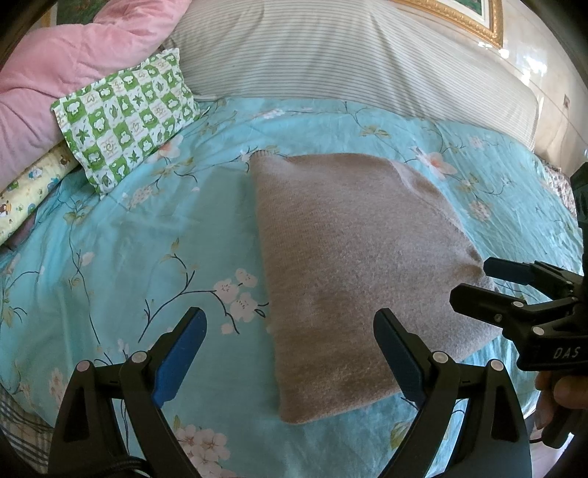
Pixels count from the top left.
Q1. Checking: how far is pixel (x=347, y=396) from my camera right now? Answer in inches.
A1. 4.7

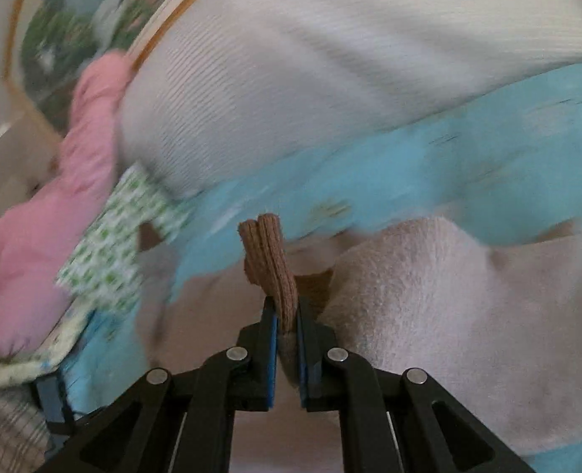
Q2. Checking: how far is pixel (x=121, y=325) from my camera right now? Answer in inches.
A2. 19.5

